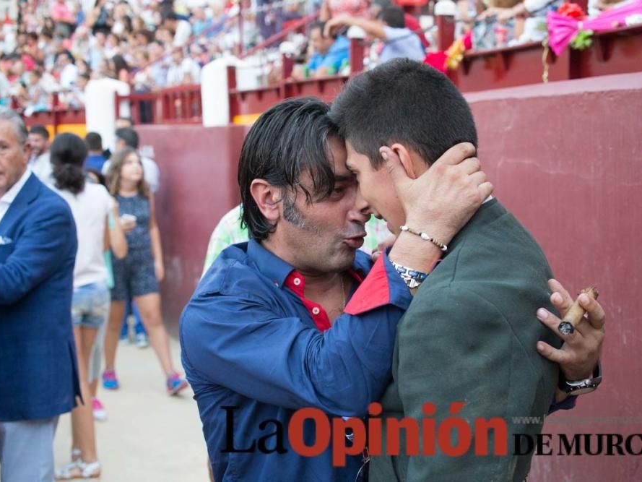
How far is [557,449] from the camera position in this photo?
12.9 feet

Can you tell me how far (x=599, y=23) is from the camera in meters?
4.35

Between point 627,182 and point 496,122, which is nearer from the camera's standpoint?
point 627,182

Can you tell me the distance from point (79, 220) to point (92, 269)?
1.05ft

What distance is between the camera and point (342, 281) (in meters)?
2.22

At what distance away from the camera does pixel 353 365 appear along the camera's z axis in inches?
66.2

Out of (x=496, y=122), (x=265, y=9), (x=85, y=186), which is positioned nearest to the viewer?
(x=496, y=122)

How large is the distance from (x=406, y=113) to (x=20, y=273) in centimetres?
221

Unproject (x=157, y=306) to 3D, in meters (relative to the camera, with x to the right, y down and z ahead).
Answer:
(-1.33, 0.53, 7.08)

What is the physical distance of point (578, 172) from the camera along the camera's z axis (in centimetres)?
383

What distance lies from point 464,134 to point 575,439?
1.74 metres

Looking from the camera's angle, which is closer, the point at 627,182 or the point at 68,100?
the point at 627,182

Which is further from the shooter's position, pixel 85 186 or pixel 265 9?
pixel 265 9

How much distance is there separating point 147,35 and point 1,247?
13.8 metres

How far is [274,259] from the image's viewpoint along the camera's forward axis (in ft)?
6.68

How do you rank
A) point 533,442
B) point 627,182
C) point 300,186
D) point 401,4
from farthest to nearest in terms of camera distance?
point 401,4
point 627,182
point 300,186
point 533,442

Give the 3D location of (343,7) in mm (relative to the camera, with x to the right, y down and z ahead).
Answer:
(253, -2637, 9795)

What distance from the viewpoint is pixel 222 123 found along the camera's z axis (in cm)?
965

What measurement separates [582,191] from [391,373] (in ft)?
7.81

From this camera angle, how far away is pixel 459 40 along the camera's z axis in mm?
5595

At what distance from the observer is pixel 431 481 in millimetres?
1501

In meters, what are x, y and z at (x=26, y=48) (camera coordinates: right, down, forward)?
(-6.86, -4.49, 20.26)

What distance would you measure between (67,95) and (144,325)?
8963mm
